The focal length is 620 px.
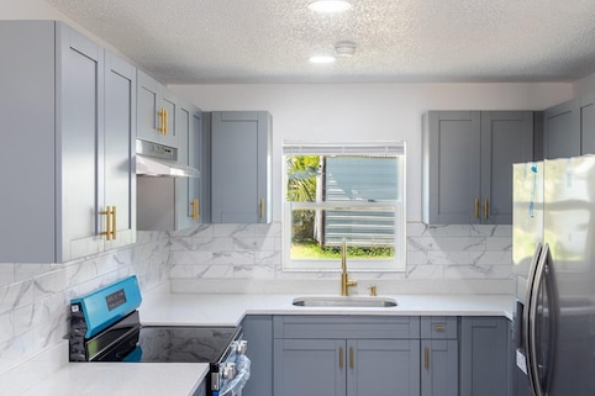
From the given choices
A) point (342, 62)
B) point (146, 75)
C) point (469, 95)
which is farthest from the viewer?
point (469, 95)

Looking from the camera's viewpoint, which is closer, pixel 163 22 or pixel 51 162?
pixel 51 162

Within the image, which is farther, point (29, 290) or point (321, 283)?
point (321, 283)

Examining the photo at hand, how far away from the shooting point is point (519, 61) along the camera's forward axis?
367cm

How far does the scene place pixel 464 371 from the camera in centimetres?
381

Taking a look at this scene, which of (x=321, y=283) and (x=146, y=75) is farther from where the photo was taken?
(x=321, y=283)

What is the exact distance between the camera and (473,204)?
13.5 ft

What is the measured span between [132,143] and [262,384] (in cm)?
191

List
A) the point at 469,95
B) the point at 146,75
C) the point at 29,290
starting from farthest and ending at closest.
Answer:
the point at 469,95
the point at 146,75
the point at 29,290

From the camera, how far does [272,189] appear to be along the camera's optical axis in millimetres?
4454

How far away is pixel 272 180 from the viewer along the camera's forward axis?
446 cm

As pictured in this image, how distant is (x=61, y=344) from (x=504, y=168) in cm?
294

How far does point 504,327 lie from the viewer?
3.77 m

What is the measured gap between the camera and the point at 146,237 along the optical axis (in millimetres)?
3980

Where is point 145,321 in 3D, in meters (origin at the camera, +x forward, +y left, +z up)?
(3.50, 0.87, -0.71)

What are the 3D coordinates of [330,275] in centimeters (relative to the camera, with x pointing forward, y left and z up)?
(446, -24, -57)

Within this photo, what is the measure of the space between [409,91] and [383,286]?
141 cm

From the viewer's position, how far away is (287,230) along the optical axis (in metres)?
4.55

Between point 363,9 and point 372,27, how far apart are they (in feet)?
0.99

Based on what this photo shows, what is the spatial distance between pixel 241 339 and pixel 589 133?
2323 millimetres

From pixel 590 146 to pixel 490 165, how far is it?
30.2 inches

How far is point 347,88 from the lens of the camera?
175 inches

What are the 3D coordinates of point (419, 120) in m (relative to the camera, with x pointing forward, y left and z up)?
(4.43, -0.87, 0.56)
